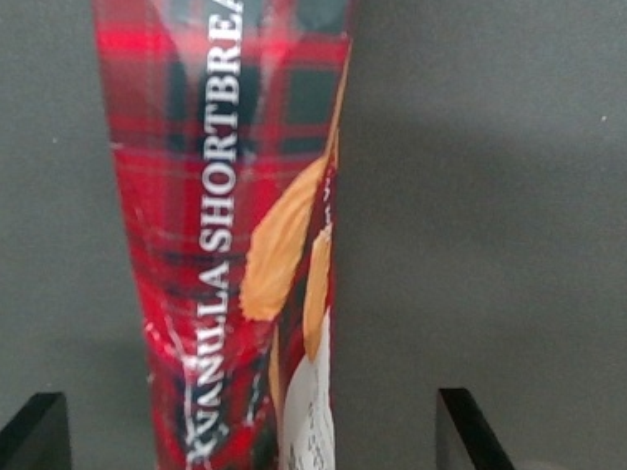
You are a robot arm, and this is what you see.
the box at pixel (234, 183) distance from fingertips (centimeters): 9.9
